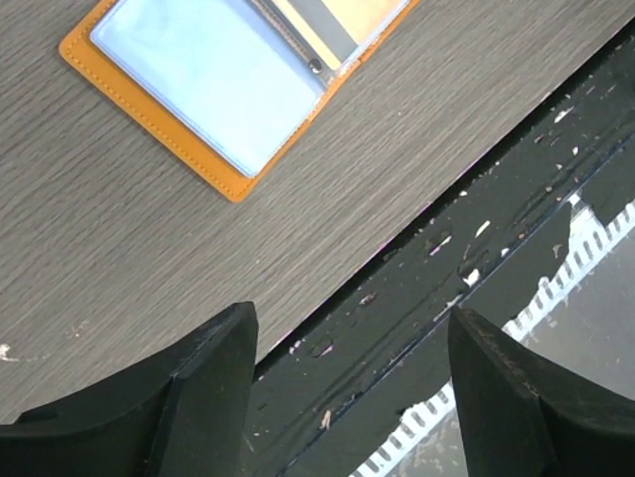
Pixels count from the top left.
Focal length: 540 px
**If the goal is to get the card holder seen at (222,42) nearer the photo's vertical midline, should I tap its right or left side?**
Left

**Suppose the right side of the image were blacked out. Would the light blue card seen at (186,36) be hidden?**
No

